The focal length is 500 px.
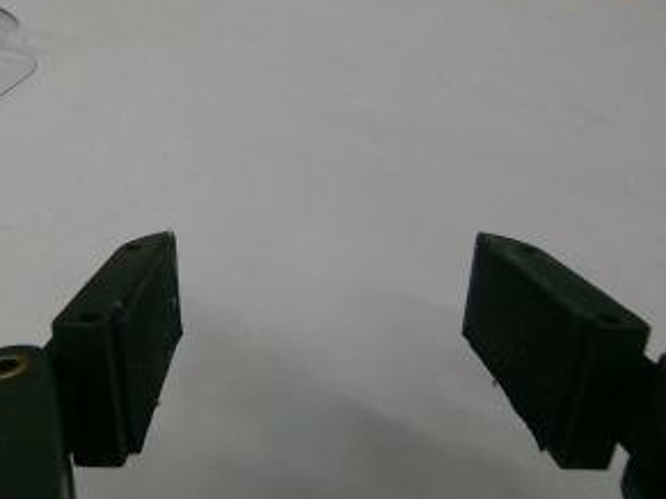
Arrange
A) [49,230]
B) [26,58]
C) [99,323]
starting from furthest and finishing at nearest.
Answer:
[26,58]
[49,230]
[99,323]

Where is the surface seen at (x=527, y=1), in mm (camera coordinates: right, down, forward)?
(130, -168, 350)

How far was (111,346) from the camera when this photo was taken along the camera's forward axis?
2.61 inches

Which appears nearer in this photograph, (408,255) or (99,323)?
(99,323)

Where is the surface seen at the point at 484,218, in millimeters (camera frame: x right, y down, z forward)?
(59, -12, 203)

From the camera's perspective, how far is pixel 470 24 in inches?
12.56

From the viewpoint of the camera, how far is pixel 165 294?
0.091 metres

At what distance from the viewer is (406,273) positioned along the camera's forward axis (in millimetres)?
180

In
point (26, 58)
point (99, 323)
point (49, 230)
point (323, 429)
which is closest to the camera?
point (99, 323)

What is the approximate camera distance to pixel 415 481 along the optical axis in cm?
13.3

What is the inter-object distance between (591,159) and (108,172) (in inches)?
8.36

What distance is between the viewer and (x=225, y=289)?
169 mm

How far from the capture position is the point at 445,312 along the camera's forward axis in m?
0.171

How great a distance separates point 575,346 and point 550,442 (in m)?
0.017

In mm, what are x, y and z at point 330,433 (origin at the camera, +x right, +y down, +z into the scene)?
(-1, 52, 140)

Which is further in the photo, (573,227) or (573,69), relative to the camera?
(573,69)

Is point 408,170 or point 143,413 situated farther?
point 408,170

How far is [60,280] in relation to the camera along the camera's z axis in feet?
0.540

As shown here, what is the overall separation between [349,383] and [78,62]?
23.1 centimetres

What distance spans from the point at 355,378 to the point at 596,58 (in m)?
0.254

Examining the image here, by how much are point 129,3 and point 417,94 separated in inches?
7.90

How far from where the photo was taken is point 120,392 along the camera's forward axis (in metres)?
0.069

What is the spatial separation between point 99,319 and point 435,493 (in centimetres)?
10.3
